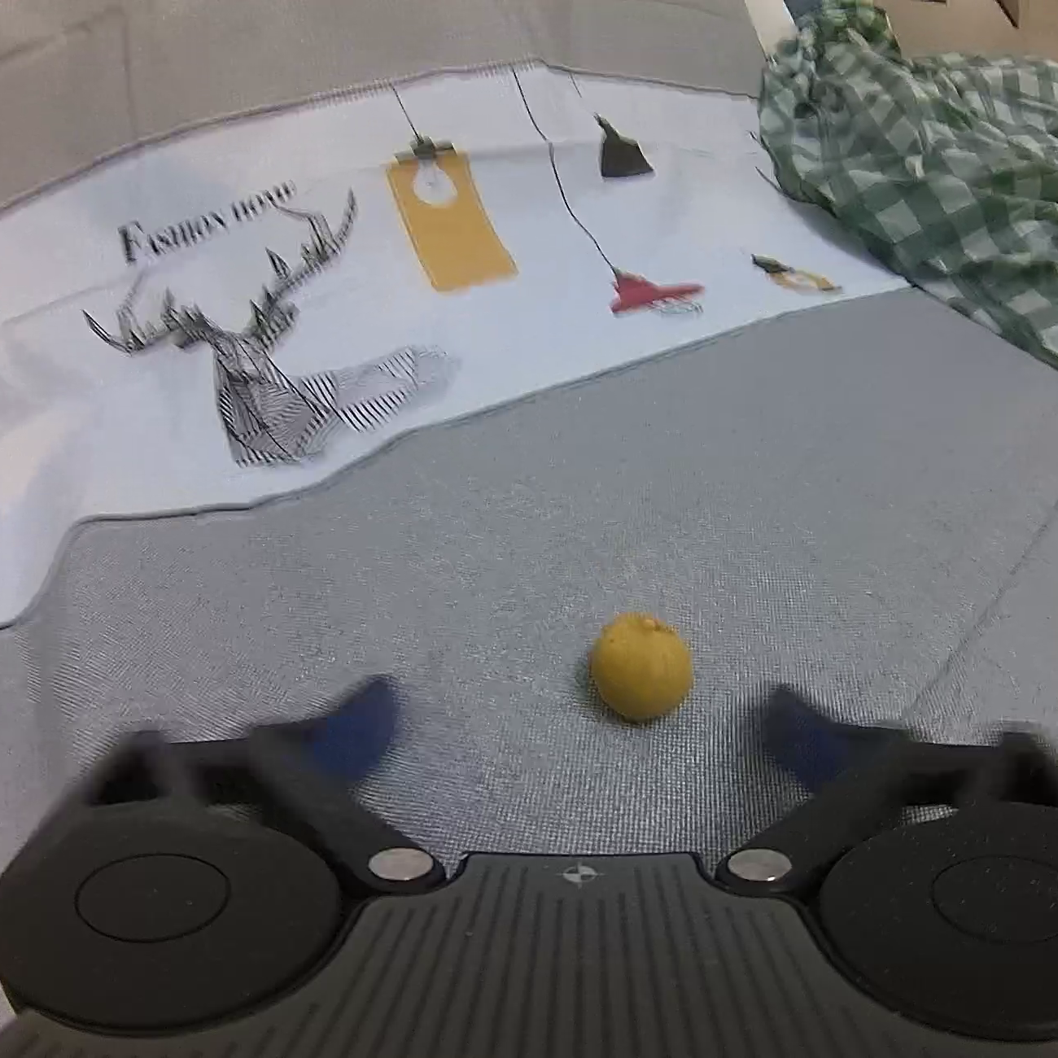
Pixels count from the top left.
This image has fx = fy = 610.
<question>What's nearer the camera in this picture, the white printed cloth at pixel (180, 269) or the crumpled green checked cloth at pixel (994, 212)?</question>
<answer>white printed cloth</answer>
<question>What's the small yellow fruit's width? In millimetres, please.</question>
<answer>27</answer>
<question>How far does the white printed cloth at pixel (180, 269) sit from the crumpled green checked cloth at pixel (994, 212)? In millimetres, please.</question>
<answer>663</answer>
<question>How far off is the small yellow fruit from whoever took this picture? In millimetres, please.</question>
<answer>141</answer>
